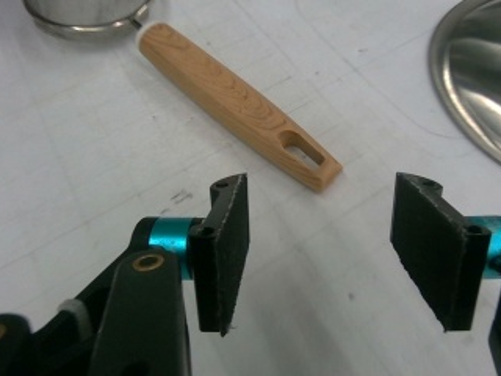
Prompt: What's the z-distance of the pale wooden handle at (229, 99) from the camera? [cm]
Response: Close to 15.4 centimetres.

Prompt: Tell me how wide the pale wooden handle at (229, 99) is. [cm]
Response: Around 2.2 centimetres across.

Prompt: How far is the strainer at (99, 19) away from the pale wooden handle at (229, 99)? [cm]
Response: Roughly 11.8 centimetres in a straight line.

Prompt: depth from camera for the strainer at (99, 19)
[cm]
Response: That's 20.4 centimetres.

